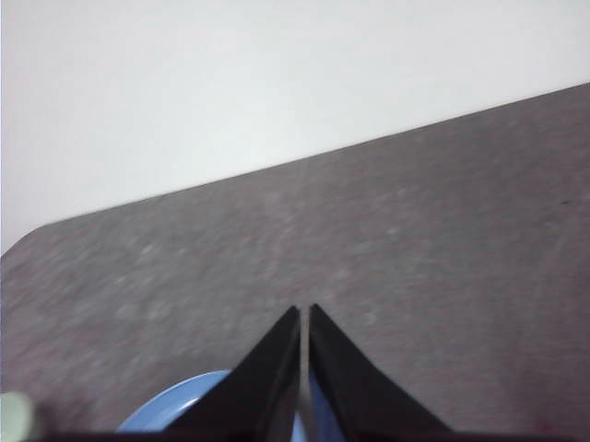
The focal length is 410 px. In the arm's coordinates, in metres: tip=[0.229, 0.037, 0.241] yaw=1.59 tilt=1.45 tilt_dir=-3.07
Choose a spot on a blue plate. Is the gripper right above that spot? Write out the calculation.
Blue plate: at (171, 408)
Spot straight below the gripper: below the image
Gap right in the image ≈ -0.211 m
Gap up in the image ≈ 0.164 m
Image right, in the arm's axes = (cos(yaw), sin(yaw)) = (cos(1.59), sin(1.59)) = (-0.019, 1.000)
Image up, in the arm's axes = (-sin(yaw), cos(yaw)) = (-1.000, -0.019)
Move = gap right × image right + gap up × image up = -0.211 × (-0.019, 1.000) + 0.164 × (-1.000, -0.019) = (-0.160, -0.214) m
Goal = tip + move = (0.229, 0.037) + (-0.160, -0.214) = (0.069, -0.177) m
Distance to move = √((-0.160)² + (-0.214)²) = 0.267 m
Lined up (within 0.02 m)? 0.267 ≥ 0.02, so no
